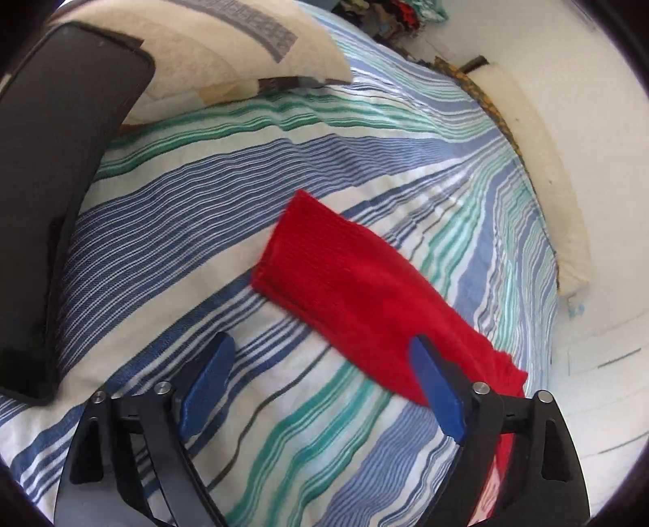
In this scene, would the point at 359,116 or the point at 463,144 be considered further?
the point at 463,144

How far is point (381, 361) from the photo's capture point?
135mm

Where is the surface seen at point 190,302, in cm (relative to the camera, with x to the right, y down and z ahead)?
(-5.2, 1.4, 9.0)

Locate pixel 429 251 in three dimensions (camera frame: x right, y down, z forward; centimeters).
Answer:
(10.5, -1.5, 22.2)

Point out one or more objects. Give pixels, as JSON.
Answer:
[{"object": "cream quilted pillow", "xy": [227, 44]}, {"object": "white wall", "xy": [587, 142]}, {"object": "dark flat panel", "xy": [61, 142]}]

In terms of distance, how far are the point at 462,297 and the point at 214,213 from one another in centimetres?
25.2

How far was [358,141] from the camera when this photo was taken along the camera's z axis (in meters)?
0.209

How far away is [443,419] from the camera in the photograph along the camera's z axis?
6.9cm

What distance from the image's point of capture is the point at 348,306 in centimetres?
13.2

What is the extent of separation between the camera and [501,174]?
3.081 ft

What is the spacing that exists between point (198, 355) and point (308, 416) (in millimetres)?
61

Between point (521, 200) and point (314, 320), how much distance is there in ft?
4.787

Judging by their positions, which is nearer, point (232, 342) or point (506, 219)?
point (232, 342)

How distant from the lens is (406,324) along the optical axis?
0.149m

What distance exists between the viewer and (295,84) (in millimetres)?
166

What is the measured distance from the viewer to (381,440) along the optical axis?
0.124 metres

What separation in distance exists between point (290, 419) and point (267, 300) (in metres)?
0.057

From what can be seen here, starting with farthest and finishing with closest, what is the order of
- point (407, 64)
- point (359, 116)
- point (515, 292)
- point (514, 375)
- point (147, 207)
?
point (407, 64) → point (515, 292) → point (514, 375) → point (359, 116) → point (147, 207)
